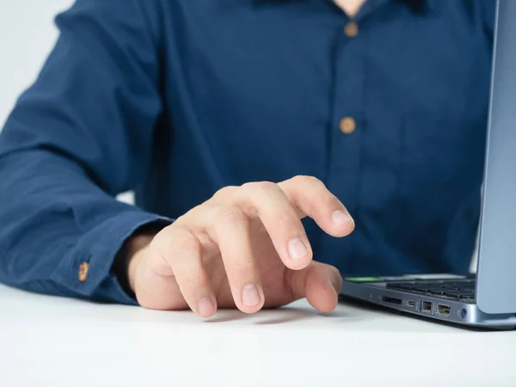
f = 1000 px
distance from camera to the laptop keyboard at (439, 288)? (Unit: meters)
Estimated at 0.858 meters.
